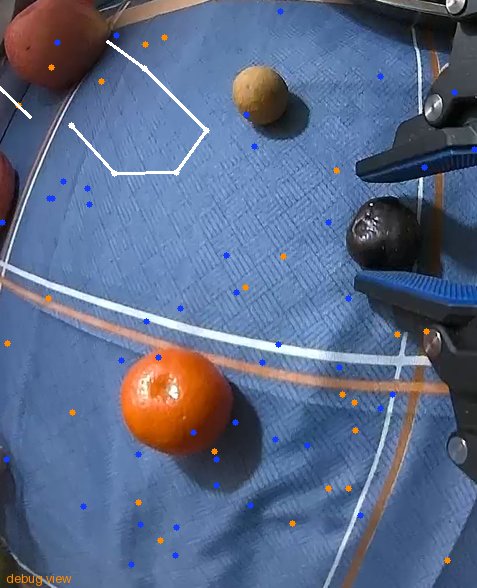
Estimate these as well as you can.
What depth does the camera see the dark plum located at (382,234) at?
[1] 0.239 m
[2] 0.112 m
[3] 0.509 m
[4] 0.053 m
2
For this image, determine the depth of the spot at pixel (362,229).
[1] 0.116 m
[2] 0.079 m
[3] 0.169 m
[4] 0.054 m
1
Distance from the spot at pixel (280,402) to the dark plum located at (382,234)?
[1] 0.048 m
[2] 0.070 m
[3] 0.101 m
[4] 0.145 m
2
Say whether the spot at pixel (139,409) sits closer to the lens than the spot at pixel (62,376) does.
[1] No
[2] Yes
2
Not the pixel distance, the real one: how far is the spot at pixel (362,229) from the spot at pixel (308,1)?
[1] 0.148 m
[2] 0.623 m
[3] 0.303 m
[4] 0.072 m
1
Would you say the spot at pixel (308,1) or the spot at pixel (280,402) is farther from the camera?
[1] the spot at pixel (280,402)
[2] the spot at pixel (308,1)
2
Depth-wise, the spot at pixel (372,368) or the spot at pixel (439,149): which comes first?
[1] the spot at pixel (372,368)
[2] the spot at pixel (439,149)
2
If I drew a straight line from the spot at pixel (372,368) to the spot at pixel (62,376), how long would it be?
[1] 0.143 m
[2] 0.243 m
1
